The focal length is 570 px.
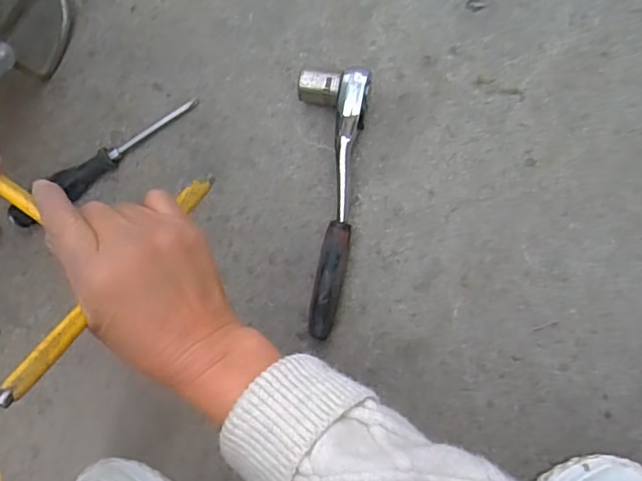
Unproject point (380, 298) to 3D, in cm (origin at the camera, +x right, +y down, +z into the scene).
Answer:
(5.5, 5.4, 53.2)

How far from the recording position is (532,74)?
0.506 m

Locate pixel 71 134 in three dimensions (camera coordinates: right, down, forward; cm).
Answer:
(-24.6, -10.5, 55.1)

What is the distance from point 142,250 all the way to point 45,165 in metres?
0.312

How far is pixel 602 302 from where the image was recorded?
526 mm

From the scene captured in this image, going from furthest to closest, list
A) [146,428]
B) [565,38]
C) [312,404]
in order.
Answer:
[146,428], [565,38], [312,404]

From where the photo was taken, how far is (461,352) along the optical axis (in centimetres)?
52.6

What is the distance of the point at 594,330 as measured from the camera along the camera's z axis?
528 mm

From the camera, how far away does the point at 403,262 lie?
0.526 metres

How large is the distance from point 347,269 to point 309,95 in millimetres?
164

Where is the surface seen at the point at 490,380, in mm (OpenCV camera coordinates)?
(156, 130, 529)

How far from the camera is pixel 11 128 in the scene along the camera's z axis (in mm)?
555

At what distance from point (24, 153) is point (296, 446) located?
0.437 m

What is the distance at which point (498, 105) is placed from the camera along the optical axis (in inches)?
20.13

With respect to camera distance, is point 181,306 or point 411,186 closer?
point 181,306

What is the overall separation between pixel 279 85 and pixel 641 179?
1.098 feet

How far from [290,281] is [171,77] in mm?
227

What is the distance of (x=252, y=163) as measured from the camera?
0.538 meters

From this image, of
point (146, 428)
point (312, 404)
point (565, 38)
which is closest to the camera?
point (312, 404)

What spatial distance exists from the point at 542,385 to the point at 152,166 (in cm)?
42.2

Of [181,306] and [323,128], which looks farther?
[323,128]

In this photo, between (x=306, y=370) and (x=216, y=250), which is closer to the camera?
(x=306, y=370)

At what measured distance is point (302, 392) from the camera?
0.984ft
